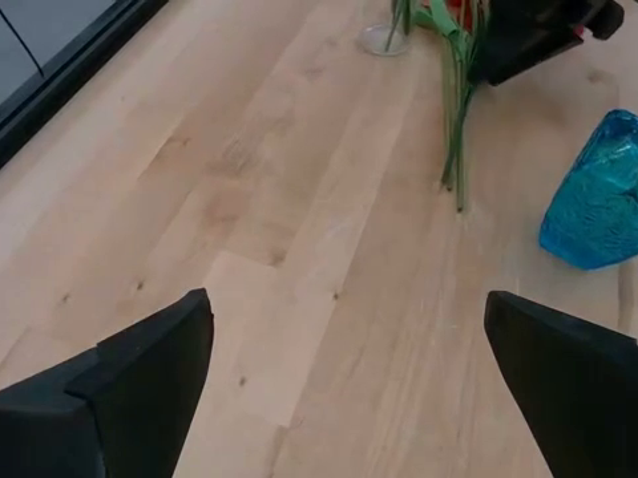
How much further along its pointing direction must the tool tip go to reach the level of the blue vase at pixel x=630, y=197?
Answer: 15.2 cm
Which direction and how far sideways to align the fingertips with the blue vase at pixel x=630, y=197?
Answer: right 18.0 cm
